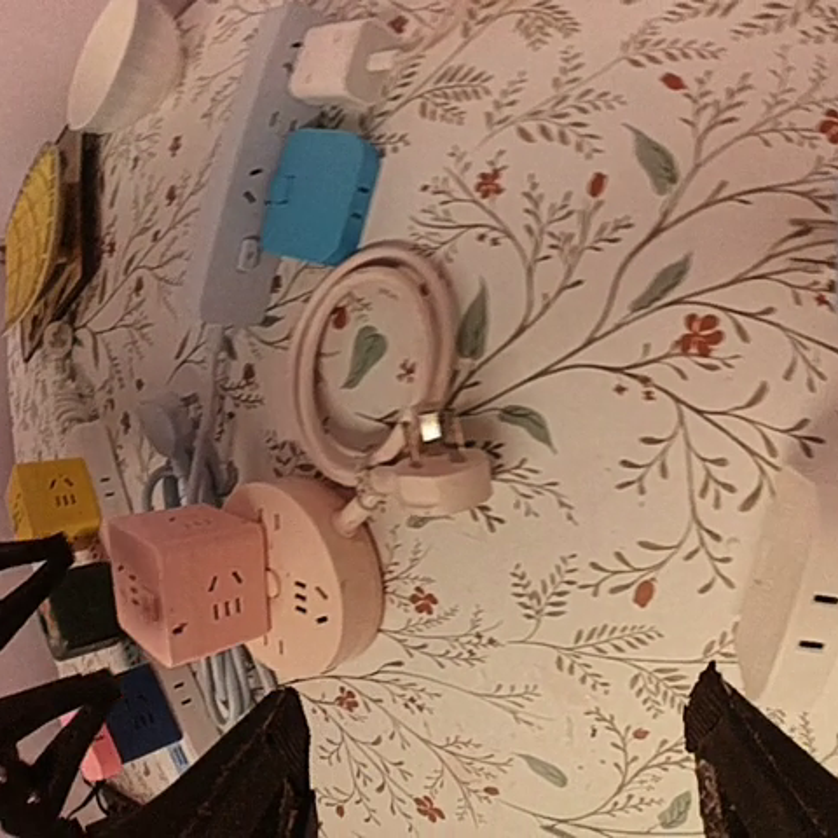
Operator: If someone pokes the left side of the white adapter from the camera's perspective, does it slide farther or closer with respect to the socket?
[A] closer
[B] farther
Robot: [B] farther
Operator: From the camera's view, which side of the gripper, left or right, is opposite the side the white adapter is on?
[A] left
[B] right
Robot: [A] left
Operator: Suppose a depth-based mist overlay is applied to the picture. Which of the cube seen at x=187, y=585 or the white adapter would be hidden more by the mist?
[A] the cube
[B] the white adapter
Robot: [A] the cube
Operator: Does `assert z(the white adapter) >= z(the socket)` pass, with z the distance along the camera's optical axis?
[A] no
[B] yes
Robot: [A] no
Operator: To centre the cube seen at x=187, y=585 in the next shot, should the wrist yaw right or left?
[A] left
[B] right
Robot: [A] left
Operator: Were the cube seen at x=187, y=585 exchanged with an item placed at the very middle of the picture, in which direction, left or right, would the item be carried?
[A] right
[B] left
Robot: [B] left
